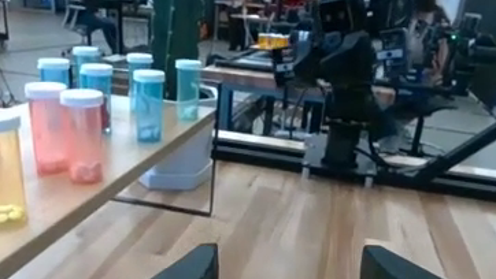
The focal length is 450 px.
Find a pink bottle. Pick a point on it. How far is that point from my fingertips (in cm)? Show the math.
Where the fingertips would meet: at (298, 267), depth ≈ 11.0 cm
Pink bottle: at (80, 99), depth ≈ 28.1 cm
Forward = object depth − fingertip depth = 28.1 − 11.0 = 17.1 cm
Right of the fingertips ≈ -12.3 cm
Down from the fingertips ≈ -7.7 cm
Distance = √(forward² + right² + down²) = √(17.1² + (-12.3)² + (-7.7)²) = 22.4 cm
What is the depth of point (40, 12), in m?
5.156
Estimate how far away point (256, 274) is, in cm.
47.6
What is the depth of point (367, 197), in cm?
70.0
